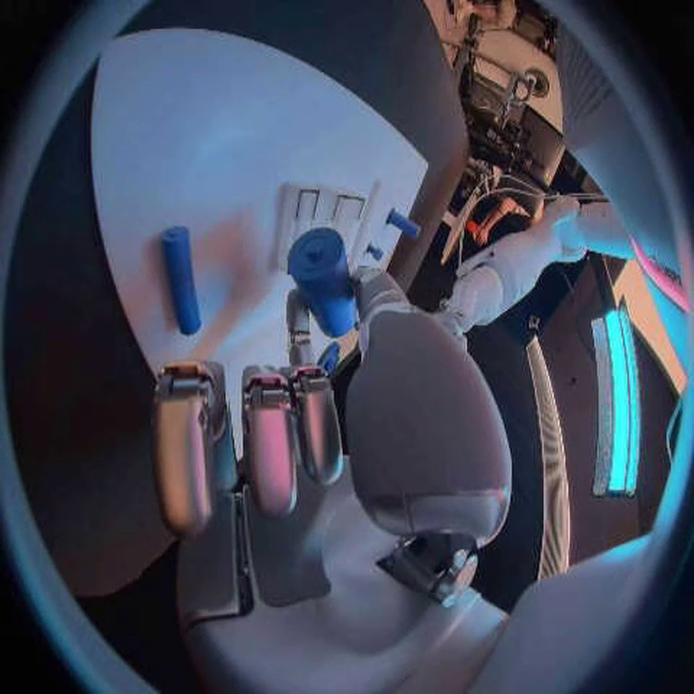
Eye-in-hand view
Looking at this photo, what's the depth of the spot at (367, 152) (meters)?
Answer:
Roughly 0.15 m.
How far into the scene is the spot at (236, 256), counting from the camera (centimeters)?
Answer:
I'd say 12 cm.
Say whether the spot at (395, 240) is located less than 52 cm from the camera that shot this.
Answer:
yes
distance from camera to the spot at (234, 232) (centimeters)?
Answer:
The camera is 10 cm from the spot at (234, 232).
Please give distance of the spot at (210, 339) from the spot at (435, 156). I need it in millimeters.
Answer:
Close to 414 mm.
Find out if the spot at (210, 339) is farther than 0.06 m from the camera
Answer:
yes
